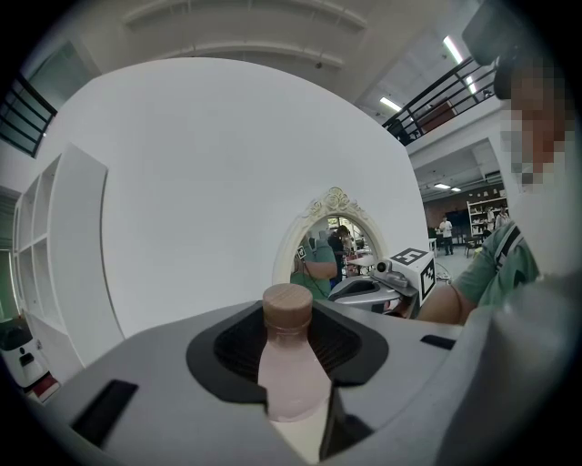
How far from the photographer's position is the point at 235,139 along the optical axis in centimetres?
45.0

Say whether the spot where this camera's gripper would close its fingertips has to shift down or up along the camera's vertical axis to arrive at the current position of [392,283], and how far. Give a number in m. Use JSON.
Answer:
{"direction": "down", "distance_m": 0.029}

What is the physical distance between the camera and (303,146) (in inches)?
20.39

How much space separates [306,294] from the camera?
0.316 feet

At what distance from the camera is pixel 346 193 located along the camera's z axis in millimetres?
483

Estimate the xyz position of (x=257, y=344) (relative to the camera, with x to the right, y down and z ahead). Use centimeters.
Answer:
(-2.4, 8.1, 8.3)

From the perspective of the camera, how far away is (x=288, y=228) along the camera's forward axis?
1.512 feet

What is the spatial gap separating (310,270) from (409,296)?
35.4 cm

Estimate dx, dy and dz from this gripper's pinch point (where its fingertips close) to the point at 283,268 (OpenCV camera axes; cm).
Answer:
(-3.0, 5.7, 32.0)

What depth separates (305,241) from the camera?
463 millimetres

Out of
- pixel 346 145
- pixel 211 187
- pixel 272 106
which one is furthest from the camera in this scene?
pixel 346 145

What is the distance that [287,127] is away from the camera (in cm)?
50.9

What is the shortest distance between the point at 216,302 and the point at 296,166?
0.567m

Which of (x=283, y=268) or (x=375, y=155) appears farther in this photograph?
(x=375, y=155)

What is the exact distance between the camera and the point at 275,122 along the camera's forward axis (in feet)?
1.630

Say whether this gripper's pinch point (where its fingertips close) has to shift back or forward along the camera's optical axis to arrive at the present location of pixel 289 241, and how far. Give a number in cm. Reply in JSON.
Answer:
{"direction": "forward", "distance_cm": 33.4}

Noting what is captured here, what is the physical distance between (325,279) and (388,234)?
0.417 metres

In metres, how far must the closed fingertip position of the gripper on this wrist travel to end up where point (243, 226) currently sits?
0.371

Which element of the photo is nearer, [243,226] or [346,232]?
[243,226]

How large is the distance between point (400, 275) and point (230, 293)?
0.453 m

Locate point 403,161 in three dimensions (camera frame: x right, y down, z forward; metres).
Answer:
(0.834, -0.532, 0.773)

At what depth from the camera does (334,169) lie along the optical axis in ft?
1.792

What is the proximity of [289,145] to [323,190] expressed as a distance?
0.764ft

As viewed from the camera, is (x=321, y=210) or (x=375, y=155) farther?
(x=375, y=155)

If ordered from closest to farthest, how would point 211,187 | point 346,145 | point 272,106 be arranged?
point 211,187 < point 272,106 < point 346,145

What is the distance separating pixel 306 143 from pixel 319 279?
56.7cm

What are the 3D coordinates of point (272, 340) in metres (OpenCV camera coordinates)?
(-0.014, 0.087, 0.095)
